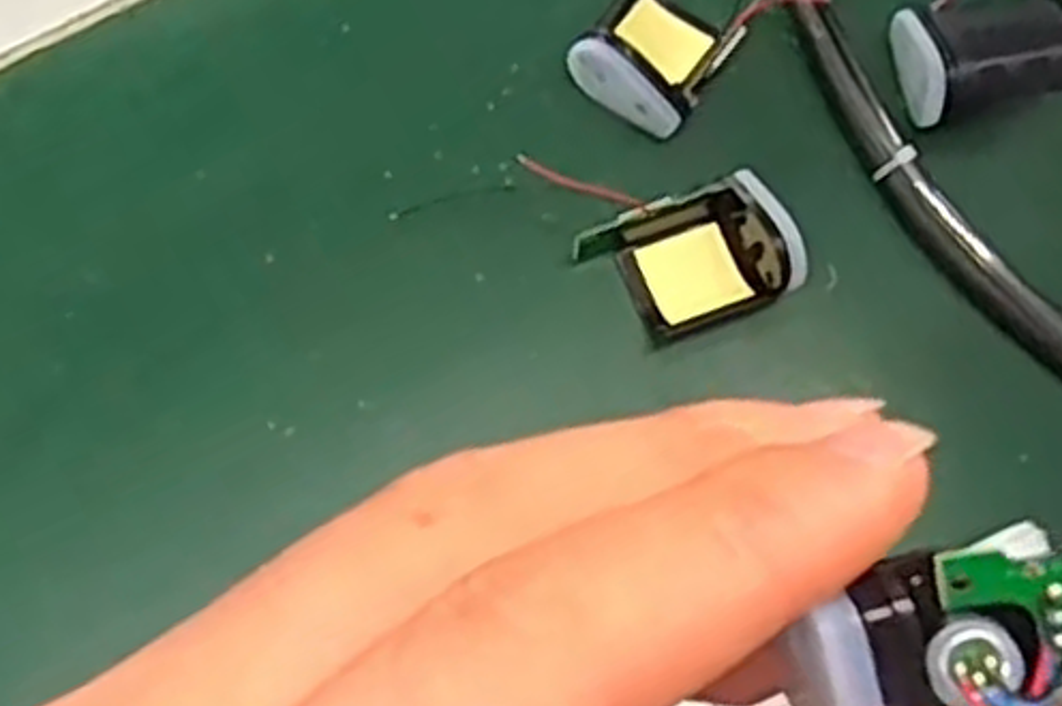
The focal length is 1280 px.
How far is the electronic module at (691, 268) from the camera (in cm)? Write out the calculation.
Endpoints: (574, 262), (771, 189)
True size ≈ 5.7 cm
Size in the image = √((771 − 574)² + (262 − 189)²) = 210 px
Distance from the camera = focal length × true size / size in the image = 1280 × 5.7 / 210 = 34.7 cm
